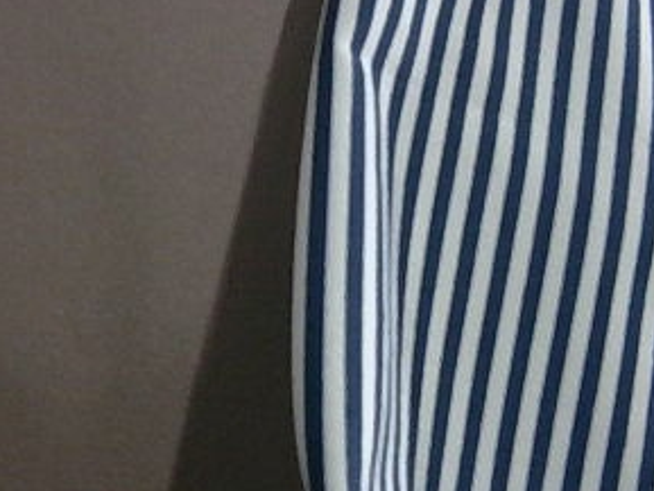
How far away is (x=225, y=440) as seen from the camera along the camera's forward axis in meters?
0.173

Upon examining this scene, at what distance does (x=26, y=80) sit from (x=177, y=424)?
60 mm

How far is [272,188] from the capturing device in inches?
7.09

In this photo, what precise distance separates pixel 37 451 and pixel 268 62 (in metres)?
0.074

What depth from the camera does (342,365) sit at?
16.5cm

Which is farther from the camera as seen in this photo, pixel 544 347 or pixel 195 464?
pixel 544 347

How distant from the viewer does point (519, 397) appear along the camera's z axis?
19.5 centimetres

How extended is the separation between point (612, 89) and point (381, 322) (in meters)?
0.070

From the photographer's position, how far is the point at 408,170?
18.9 centimetres

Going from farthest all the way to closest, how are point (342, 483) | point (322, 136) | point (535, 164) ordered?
point (535, 164)
point (322, 136)
point (342, 483)

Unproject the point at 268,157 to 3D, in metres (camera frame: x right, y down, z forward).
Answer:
(-0.010, -0.015, 0.180)

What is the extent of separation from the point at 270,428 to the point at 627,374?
7.2cm

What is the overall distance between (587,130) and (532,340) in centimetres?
4.2

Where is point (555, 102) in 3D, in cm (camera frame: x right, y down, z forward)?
(4.4, -2.7, 20.0)

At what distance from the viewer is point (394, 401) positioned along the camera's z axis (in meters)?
0.179

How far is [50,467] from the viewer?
16.3cm

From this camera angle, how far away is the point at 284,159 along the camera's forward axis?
0.181m

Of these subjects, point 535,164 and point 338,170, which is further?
point 535,164

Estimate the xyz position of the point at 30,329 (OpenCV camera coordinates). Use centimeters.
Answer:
(-4.6, 1.3, 16.4)

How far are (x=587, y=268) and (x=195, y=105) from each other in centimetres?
8.1

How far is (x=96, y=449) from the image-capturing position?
166 mm

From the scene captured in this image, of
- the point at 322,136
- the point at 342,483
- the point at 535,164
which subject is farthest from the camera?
the point at 535,164
